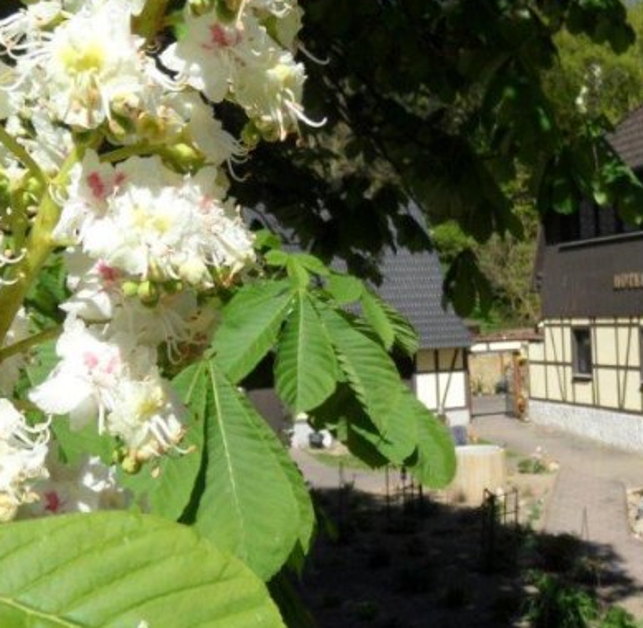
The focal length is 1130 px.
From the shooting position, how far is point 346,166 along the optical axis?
5.58m

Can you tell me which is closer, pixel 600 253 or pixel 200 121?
pixel 200 121

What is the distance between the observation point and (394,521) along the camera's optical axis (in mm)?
16321

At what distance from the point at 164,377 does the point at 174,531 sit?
34cm

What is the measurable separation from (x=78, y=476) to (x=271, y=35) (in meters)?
0.43

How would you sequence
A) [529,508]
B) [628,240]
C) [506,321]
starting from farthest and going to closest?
[506,321] → [628,240] → [529,508]

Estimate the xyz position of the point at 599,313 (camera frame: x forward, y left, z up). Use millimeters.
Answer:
(22607, -5539, 20)

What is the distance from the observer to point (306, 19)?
4.97 metres

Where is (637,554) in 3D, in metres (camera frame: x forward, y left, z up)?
(14.08, -3.87, -2.94)

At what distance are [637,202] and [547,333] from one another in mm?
20260

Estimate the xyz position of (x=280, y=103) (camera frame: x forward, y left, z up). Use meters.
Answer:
(1.01, 0.04, 0.19)

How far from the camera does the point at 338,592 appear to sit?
13055mm

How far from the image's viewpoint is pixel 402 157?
507 cm

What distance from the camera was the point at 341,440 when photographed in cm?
229

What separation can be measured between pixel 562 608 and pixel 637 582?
1928 mm

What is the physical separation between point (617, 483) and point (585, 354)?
5771 millimetres

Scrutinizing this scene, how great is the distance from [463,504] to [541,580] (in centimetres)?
537

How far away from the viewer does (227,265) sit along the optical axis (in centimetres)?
98

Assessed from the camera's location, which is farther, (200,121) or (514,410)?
(514,410)

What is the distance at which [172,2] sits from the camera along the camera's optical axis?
1.01 m

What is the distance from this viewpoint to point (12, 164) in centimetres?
98

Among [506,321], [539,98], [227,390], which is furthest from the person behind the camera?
[506,321]

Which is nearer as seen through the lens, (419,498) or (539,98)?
(539,98)
